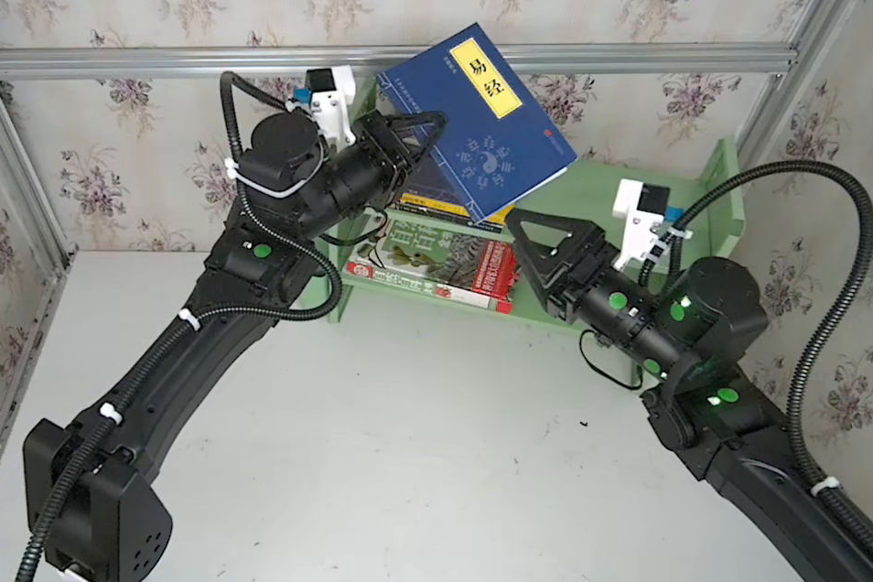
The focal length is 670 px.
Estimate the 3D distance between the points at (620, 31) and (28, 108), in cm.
94.0
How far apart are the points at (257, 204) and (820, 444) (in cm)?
90.0
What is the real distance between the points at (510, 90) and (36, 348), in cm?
86.8
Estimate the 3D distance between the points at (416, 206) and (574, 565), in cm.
51.8
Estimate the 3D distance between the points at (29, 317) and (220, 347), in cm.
78.9
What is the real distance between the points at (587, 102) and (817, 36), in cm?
31.3
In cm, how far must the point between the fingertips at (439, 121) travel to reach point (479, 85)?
6.1
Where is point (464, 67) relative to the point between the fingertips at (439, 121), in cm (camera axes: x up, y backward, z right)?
6.2, -1.8, 2.8
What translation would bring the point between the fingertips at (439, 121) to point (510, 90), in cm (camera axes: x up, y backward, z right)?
3.7, -1.3, 7.6
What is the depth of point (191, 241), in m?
1.246
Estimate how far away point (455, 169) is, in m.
0.678
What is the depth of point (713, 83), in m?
1.052
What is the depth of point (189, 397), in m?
0.526
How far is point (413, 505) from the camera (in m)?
0.931
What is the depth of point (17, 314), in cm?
112.3
